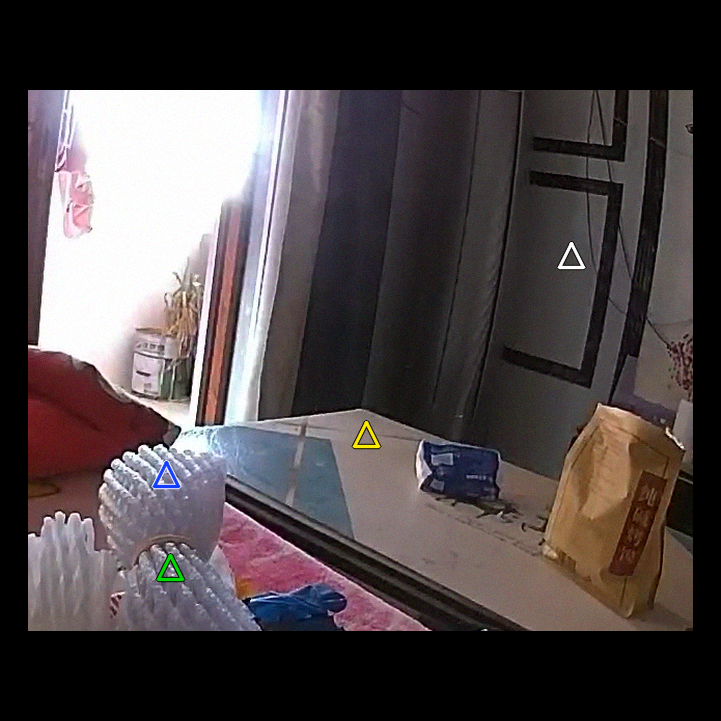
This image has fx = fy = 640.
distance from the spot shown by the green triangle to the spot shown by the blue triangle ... 0.2 feet
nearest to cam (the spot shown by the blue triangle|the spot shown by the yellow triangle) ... The spot shown by the blue triangle
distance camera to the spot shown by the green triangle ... 0.7 feet
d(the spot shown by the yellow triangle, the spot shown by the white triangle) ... 4.8 feet
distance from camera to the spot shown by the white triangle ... 8.2 feet
